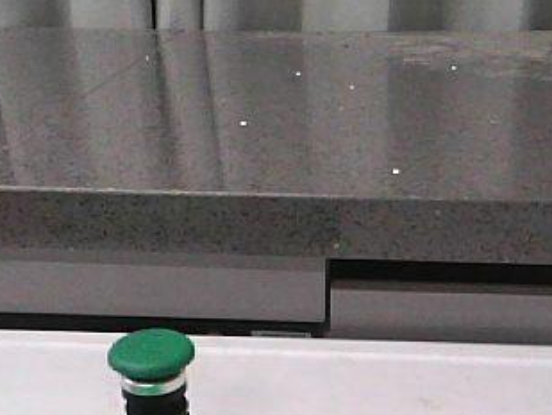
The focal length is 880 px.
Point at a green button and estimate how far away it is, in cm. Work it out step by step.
Pixel: (156, 353)
Edge pixels: (108, 355), (193, 355)
Apparent size = 193 - 108 = 85 px
Physical size ~ 3.7 cm
Distance from the camera = focal length * physical size / apparent size = 880 * 3.7 / 85 = 38.3 cm
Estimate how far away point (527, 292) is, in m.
0.542
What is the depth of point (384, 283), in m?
0.550
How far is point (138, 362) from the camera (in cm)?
37.9
